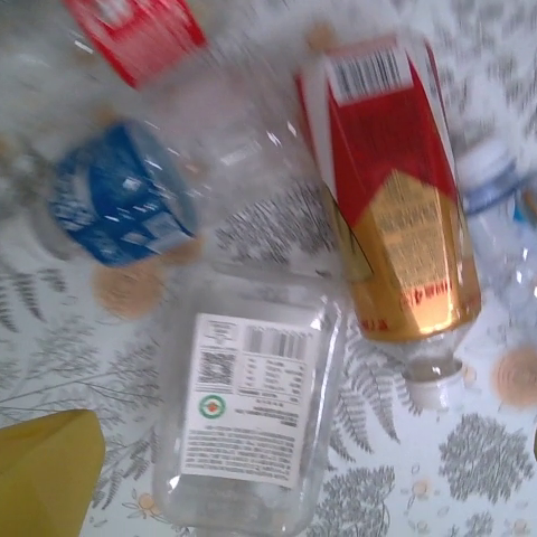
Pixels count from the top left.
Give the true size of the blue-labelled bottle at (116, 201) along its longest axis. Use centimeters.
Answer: 18.3 centimeters
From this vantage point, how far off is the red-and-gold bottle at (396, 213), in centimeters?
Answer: 19.4 centimeters
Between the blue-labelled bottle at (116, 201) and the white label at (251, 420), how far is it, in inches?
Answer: 4.8 inches
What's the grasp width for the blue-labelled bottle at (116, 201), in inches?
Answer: 2.5 inches
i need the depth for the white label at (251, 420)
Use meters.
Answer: 0.218 meters
